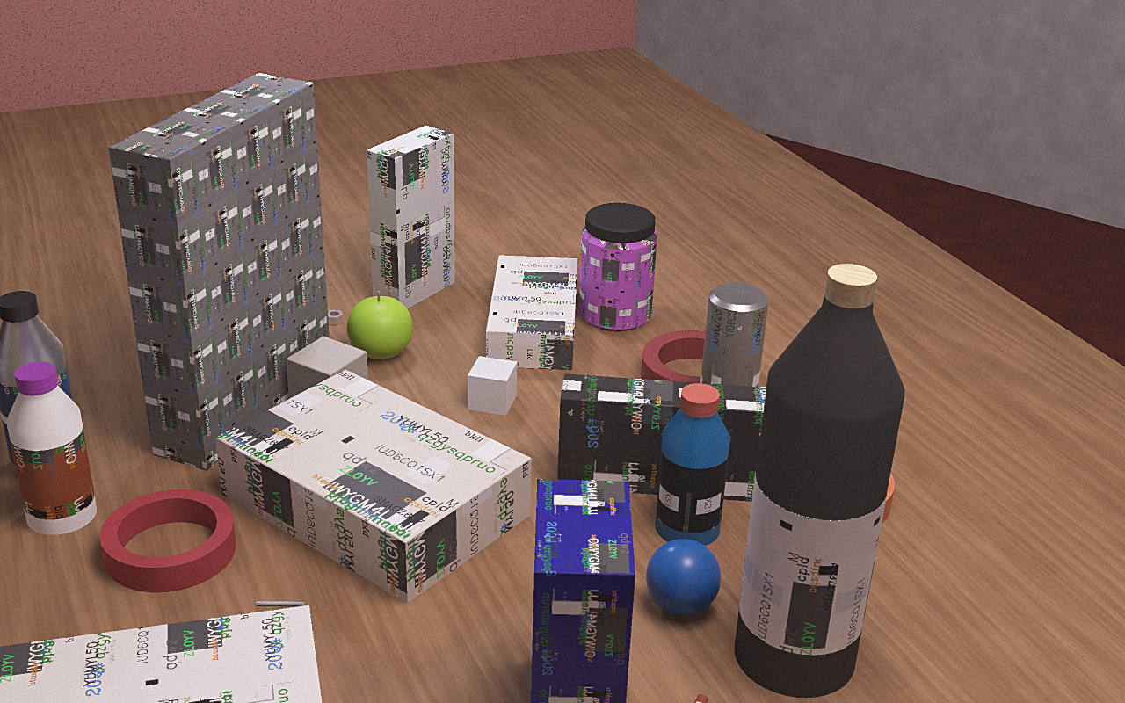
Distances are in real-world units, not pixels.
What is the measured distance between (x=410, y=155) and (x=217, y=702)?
0.63 meters

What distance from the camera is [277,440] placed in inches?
43.72

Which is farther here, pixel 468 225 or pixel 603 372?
pixel 468 225

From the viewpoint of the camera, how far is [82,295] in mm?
1445

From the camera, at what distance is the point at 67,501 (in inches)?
42.44

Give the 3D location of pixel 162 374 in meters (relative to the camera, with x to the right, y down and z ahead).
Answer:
(-0.336, 0.020, 1.138)

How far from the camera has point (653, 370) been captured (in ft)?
4.26

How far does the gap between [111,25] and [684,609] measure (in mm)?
1342

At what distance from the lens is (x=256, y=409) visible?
122.4 cm

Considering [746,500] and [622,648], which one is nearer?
[622,648]

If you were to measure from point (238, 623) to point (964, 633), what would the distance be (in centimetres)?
53.9

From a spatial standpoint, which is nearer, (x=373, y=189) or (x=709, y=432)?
(x=709, y=432)

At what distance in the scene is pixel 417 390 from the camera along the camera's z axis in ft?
4.26

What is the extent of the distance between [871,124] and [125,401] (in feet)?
8.76

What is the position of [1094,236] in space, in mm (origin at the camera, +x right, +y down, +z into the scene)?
(1263, -272, 3217)

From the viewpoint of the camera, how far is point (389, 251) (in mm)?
1402

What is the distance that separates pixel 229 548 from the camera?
1.06 metres

